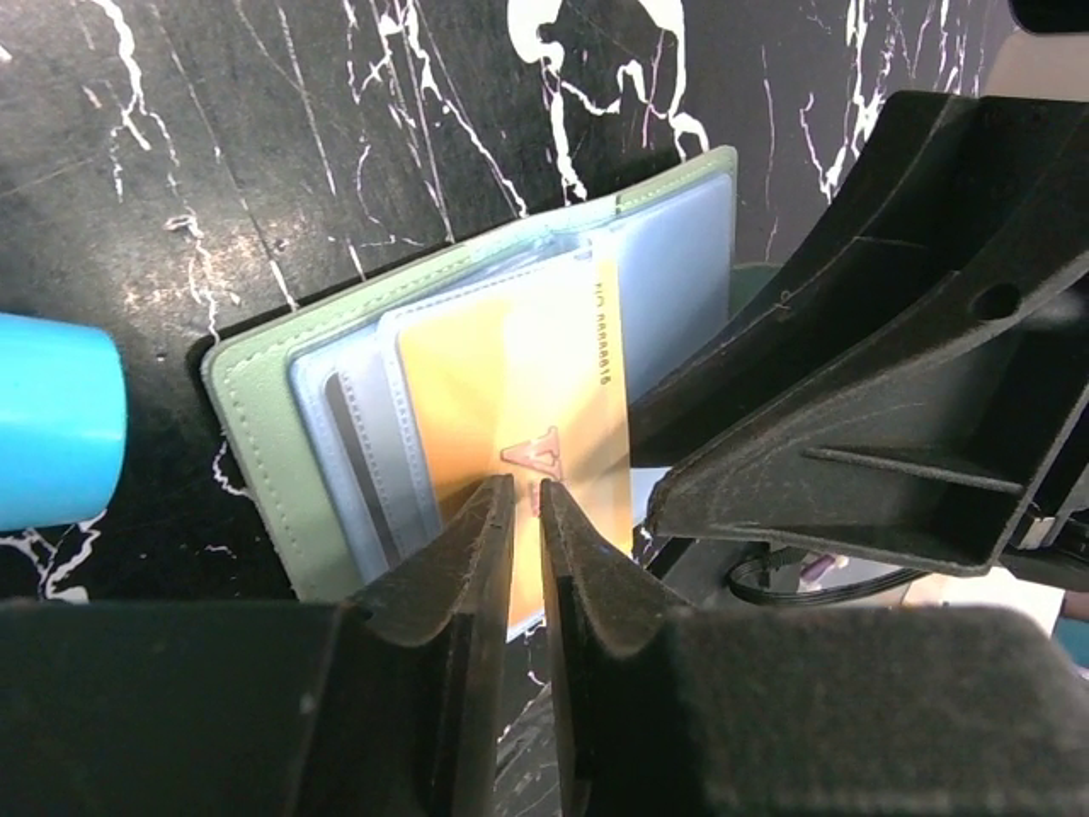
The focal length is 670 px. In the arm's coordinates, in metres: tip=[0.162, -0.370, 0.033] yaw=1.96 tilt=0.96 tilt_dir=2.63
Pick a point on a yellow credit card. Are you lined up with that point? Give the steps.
Yellow credit card: pixel (511, 368)
Where the gripper would land if lowered vertically: (521, 494)
Offset right in the picture ≈ 0.001 m
Offset up in the picture ≈ 0.029 m
Picture right, in the arm's axes = (cos(yaw), sin(yaw)) = (cos(1.96), sin(1.96)) = (-0.379, 0.925)
Picture up, in the arm's axes = (-sin(yaw), cos(yaw)) = (-0.925, -0.379)
Move = offset right × picture right + offset up × picture up = 0.001 × (-0.379, 0.925) + 0.029 × (-0.925, -0.379) = (-0.027, -0.010) m
Target = tip + move = (0.162, -0.370) + (-0.027, -0.010) = (0.135, -0.380) m
Distance to move = √((-0.027)² + (-0.010)²) = 0.029 m
Lined up (within 0.02 m)? 0.029 ≥ 0.02, so no
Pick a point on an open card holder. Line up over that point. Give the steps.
Open card holder: pixel (256, 424)
Where the gripper would land if lowered vertically: (521, 494)
Offset right in the picture ≈ -0.050 m
Offset up in the picture ≈ 0.027 m
Picture right, in the arm's axes = (cos(yaw), sin(yaw)) = (cos(1.96), sin(1.96)) = (-0.379, 0.925)
Picture up, in the arm's axes = (-sin(yaw), cos(yaw)) = (-0.925, -0.379)
Move = offset right × picture right + offset up × picture up = -0.050 × (-0.379, 0.925) + 0.027 × (-0.925, -0.379) = (-0.006, -0.056) m
Target = tip + move = (0.162, -0.370) + (-0.006, -0.056) = (0.156, -0.426) m
Distance to move = √((-0.006)² + (-0.056)²) = 0.056 m
Lined up already (within 0.02 m)? 0.056 ≥ 0.02, so no
